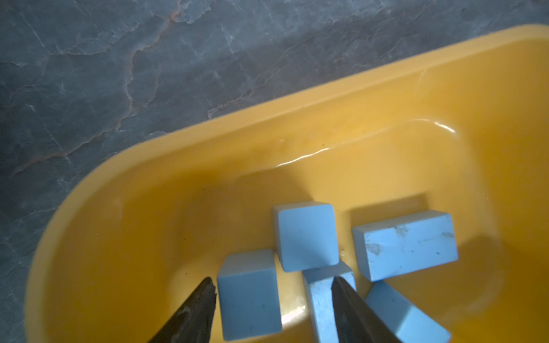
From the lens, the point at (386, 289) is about 120 millimeters away.
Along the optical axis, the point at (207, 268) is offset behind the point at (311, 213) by 23 millimeters.
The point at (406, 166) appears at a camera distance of 136 millimeters.
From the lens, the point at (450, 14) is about 150 millimeters away.
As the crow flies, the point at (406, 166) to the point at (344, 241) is 67 millimeters.
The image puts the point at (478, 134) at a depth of 131 millimeters.
